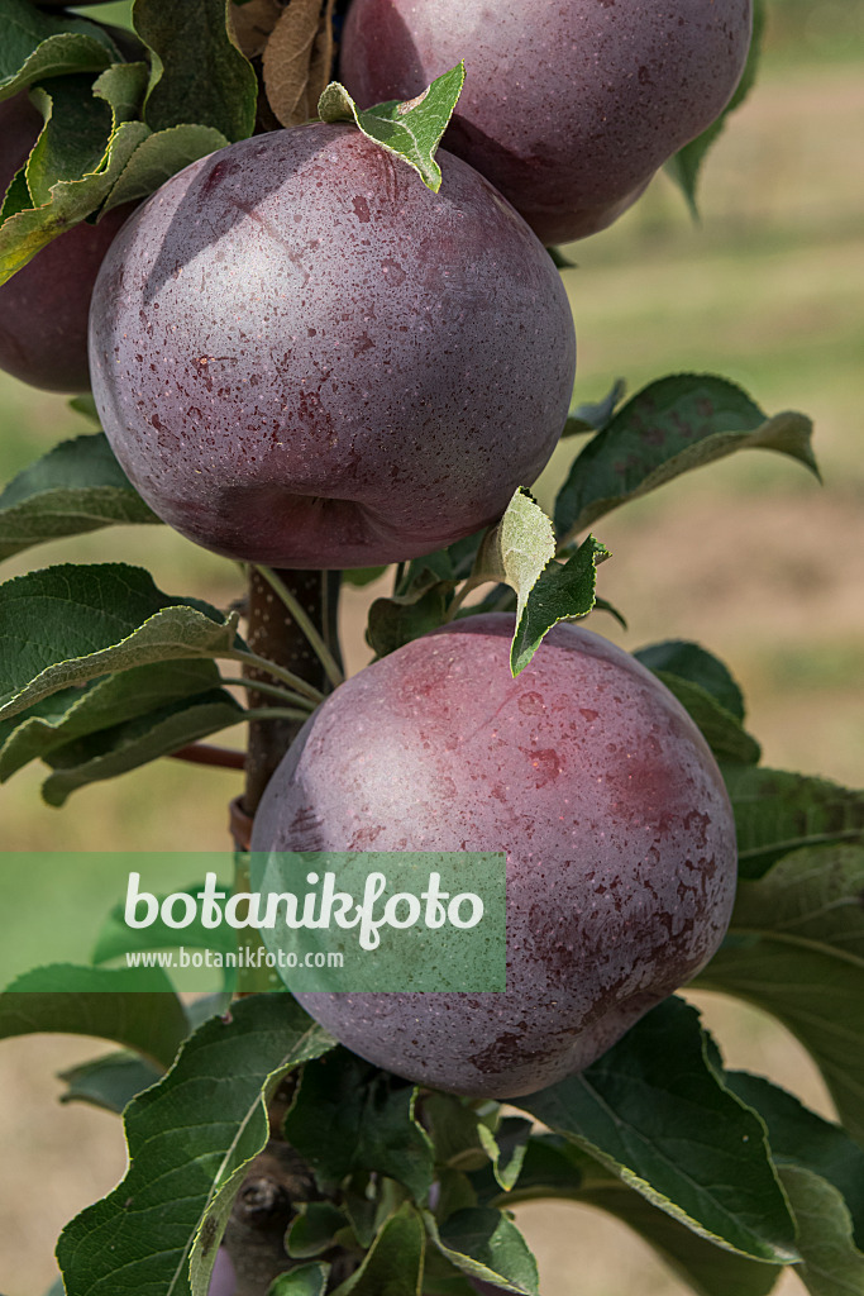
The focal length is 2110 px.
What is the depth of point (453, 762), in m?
0.359
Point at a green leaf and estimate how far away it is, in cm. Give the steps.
Location: (673, 1133)
Edge pixels: (598, 1061), (796, 1254)
Size in pixels = sqrt((796 - 598)^2 + (1254 - 1061)^2) = 277 px
Real size: about 5.2 cm
Distance = focal length * real size / size in pixels = 2110 * 5.2 / 277 = 39.6 cm
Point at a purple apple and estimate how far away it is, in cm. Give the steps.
Location: (328, 353)
Edge pixels: (91, 329), (573, 376)
Size in pixels = sqrt((573 - 91)^2 + (376 - 329)^2) = 484 px
Real size: about 7.9 cm
Distance = focal length * real size / size in pixels = 2110 * 7.9 / 484 = 34.4 cm
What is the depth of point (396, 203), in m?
0.342
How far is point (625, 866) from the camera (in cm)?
35.9
